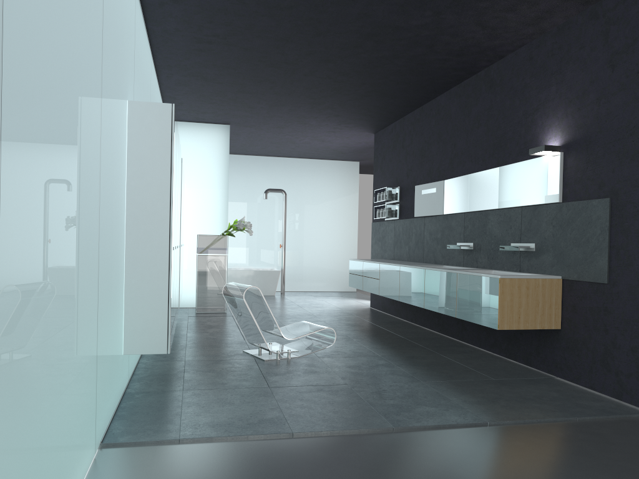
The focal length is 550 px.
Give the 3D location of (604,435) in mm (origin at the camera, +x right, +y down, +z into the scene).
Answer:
(2130, 1377, 4136)

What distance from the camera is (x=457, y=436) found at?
4049 mm

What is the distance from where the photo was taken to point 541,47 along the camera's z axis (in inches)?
247

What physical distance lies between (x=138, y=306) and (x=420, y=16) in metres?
4.09

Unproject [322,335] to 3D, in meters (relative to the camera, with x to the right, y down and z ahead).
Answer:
(0.04, 1.08, 7.11)

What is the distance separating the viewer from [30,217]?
2017 millimetres

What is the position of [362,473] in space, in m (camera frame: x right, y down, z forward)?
(0.26, 1.34, 3.36)

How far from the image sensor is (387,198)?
10458 millimetres

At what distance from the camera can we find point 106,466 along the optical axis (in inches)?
133

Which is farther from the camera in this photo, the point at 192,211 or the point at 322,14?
the point at 192,211

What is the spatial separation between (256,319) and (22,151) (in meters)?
5.15

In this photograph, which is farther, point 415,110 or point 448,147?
point 415,110

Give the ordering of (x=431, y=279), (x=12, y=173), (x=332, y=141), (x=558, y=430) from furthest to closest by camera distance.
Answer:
1. (x=332, y=141)
2. (x=431, y=279)
3. (x=558, y=430)
4. (x=12, y=173)

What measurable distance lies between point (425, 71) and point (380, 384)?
449 centimetres

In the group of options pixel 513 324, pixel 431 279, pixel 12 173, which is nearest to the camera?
pixel 12 173

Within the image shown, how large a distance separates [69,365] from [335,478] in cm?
163

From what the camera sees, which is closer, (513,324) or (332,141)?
(513,324)

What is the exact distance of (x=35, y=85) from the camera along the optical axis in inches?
80.9

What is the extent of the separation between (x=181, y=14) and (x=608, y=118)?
14.6ft

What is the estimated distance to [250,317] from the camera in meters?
6.31

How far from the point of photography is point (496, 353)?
7065 millimetres

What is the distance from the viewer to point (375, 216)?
36.6 ft

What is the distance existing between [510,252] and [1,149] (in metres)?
6.05
